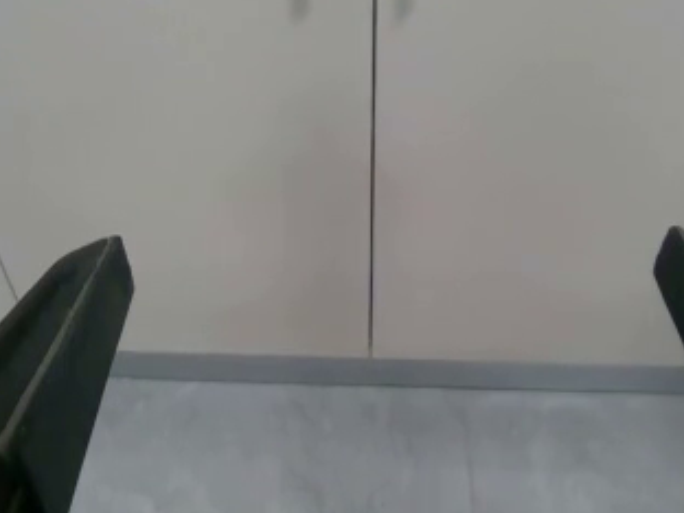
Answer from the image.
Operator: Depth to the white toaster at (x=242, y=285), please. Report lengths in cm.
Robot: white toaster not visible
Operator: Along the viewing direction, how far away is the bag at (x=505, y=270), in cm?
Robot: no bag in this image
